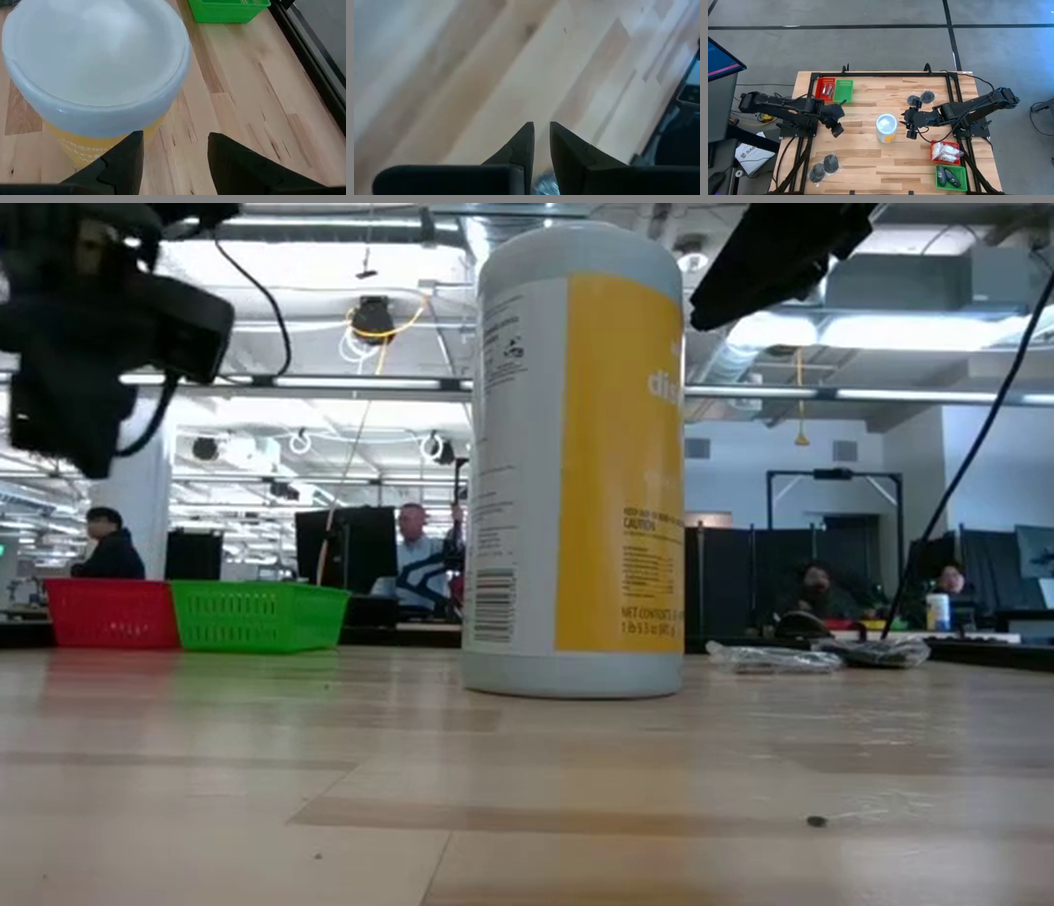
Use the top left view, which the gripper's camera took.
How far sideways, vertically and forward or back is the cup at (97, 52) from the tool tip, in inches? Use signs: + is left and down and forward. 1.7, -1.5, 1.1
